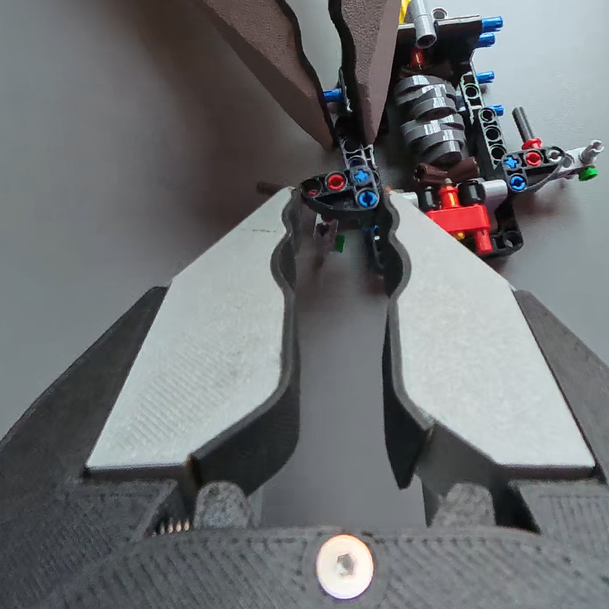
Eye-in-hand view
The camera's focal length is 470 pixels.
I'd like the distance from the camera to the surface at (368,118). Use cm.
Looks like 14.6 centimetres.
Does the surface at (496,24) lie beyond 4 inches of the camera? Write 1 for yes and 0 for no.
1
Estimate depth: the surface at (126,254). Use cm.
That's 18.4 centimetres.
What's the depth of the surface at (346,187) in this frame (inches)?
It's 5.5 inches away.
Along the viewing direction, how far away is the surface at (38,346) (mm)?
Roughly 181 millimetres from the viewpoint.
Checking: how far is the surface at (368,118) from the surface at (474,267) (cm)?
7.3 centimetres
